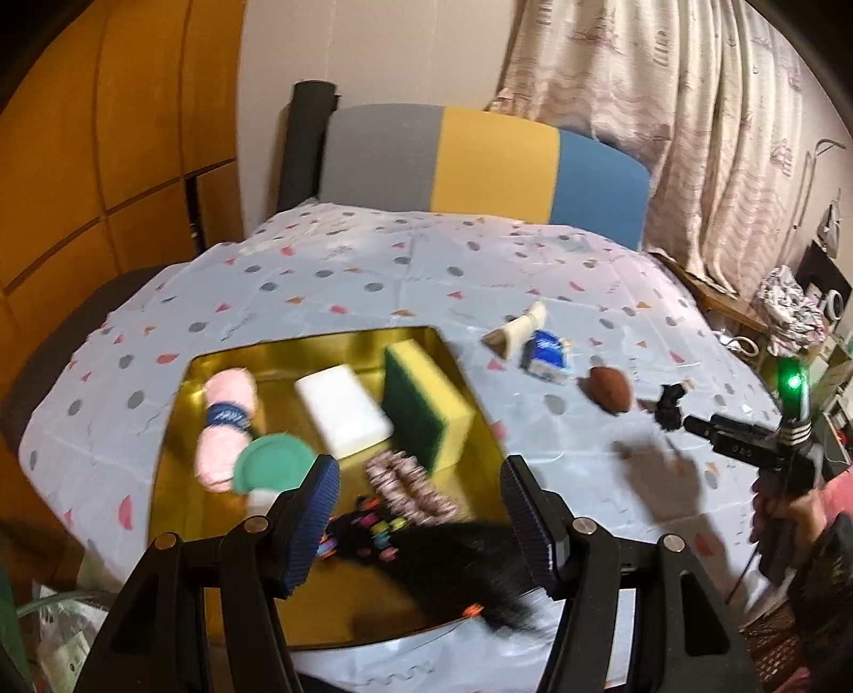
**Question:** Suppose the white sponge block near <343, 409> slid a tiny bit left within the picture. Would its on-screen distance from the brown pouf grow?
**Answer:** yes

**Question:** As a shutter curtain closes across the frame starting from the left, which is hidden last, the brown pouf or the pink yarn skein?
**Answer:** the brown pouf

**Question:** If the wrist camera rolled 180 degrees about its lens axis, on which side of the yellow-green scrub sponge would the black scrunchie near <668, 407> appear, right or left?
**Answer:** left

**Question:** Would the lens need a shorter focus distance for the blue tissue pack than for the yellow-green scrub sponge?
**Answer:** no

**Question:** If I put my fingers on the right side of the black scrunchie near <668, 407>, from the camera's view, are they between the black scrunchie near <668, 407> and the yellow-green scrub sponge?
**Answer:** no

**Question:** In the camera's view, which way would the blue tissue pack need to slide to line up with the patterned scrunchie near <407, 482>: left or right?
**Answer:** left

